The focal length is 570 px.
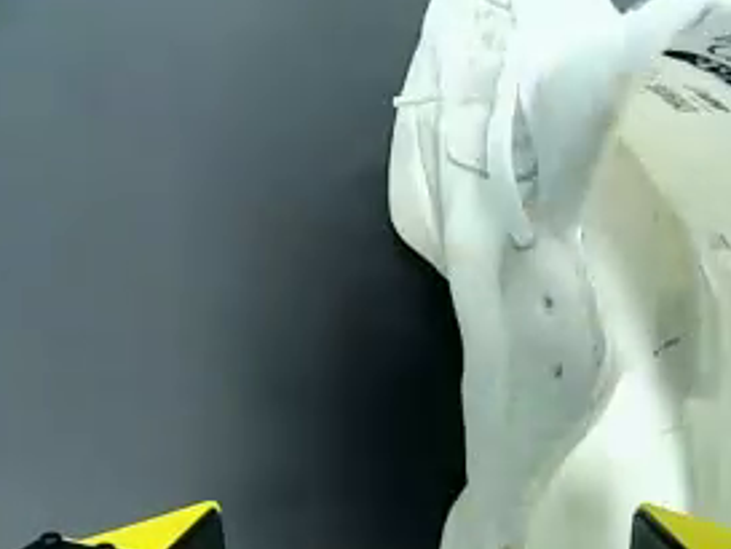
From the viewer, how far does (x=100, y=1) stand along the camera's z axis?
24.2 centimetres

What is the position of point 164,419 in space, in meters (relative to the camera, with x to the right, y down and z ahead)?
(-0.075, 0.052, 0.194)

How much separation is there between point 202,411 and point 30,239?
108mm

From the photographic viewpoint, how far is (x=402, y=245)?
0.207 meters

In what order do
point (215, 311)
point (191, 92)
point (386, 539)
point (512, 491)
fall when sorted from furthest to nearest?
point (191, 92)
point (215, 311)
point (386, 539)
point (512, 491)

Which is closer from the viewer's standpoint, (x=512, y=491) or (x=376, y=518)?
(x=512, y=491)

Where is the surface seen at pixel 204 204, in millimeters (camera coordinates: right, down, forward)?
(-63, -27, 213)

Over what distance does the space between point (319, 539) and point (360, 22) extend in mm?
209

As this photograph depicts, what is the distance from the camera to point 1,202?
0.217 m

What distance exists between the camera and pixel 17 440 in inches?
7.58

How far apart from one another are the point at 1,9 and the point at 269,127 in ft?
0.645

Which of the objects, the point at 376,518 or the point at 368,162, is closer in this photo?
the point at 376,518

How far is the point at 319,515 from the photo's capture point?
0.185 metres

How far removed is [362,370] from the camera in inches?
7.74

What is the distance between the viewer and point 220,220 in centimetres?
21.1

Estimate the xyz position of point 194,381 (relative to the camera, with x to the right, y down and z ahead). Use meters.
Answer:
(-0.063, 0.038, 0.197)

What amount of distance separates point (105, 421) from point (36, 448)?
37mm

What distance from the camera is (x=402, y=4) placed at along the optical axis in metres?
0.234

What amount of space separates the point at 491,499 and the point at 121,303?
16.3cm

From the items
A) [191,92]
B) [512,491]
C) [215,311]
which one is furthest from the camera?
[191,92]

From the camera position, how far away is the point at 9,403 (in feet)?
0.644

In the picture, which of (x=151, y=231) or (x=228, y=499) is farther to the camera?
(x=151, y=231)
